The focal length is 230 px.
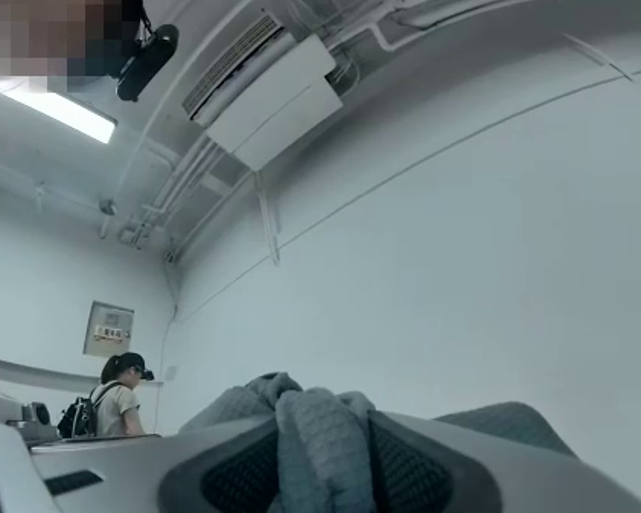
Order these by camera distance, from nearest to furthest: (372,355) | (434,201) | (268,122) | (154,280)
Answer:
(372,355)
(434,201)
(268,122)
(154,280)

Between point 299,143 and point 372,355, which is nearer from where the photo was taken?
point 372,355

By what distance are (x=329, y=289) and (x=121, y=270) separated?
2669 millimetres

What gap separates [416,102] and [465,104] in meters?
0.356

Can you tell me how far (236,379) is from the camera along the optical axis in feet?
4.683

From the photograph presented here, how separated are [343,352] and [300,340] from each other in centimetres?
29.4

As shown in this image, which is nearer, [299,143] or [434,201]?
[434,201]

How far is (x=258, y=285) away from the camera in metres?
1.662

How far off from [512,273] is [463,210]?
1.186 feet

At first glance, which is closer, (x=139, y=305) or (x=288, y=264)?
(x=288, y=264)

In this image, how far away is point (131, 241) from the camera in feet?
8.151

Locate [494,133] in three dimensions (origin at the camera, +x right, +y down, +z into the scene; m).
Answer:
(0.901, -0.690, 1.007)

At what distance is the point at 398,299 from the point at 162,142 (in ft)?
7.943

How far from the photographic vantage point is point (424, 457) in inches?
2.06

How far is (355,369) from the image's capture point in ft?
3.174

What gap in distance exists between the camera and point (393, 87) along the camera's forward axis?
5.527 ft

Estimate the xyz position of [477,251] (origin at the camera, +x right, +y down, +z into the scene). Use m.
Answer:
(0.654, -0.038, 0.859)

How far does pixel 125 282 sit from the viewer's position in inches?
89.81

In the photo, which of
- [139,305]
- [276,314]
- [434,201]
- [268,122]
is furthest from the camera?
[139,305]

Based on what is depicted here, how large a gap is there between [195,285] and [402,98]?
2.637 m

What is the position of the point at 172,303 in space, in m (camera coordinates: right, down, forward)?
(-1.898, 0.549, 2.626)

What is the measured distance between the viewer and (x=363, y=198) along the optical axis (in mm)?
1367

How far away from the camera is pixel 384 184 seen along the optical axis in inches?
51.66
